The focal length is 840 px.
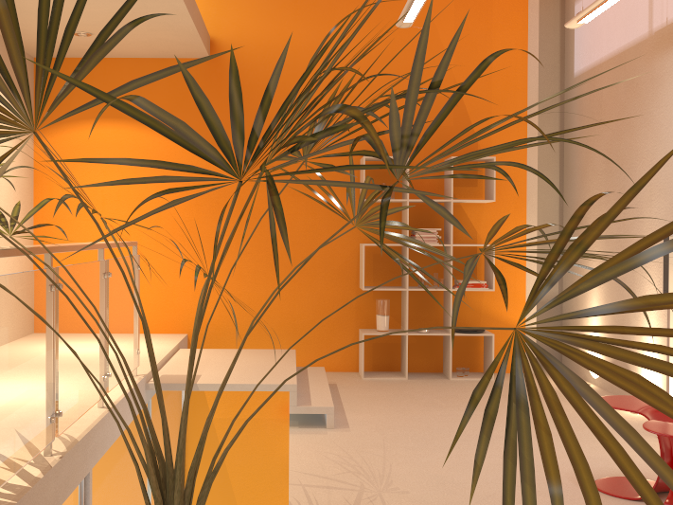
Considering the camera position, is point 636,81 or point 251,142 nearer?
point 251,142

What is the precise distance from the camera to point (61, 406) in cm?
364

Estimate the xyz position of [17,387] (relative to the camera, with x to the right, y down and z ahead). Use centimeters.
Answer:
(-117, 50, 303)

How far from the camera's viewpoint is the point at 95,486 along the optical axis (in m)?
4.32

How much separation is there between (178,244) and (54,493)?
4573mm

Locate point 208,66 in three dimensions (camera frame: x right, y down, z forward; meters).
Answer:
(-1.20, -1.75, 7.82)

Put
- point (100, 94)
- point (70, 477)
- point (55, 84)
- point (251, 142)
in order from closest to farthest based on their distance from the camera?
1. point (100, 94)
2. point (251, 142)
3. point (70, 477)
4. point (55, 84)

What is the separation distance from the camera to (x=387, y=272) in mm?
7960

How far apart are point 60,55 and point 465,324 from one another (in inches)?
252

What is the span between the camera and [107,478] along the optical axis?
15.1ft

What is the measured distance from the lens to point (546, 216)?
28.0ft

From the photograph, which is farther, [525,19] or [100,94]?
[525,19]

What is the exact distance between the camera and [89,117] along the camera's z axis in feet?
25.5

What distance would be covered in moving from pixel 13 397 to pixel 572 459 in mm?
2118

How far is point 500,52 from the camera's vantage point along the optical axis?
1.81 m

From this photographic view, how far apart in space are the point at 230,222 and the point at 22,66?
19.5 ft

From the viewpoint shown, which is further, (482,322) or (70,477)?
(482,322)

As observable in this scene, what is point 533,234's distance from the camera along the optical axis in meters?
8.02

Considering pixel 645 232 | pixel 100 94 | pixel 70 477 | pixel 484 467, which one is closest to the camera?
pixel 100 94

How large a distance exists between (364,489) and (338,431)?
1251mm

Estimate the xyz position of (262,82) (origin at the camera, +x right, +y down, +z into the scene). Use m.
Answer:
(-0.70, -1.60, 7.86)

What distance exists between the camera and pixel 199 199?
25.7ft

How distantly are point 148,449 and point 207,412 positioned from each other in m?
5.50
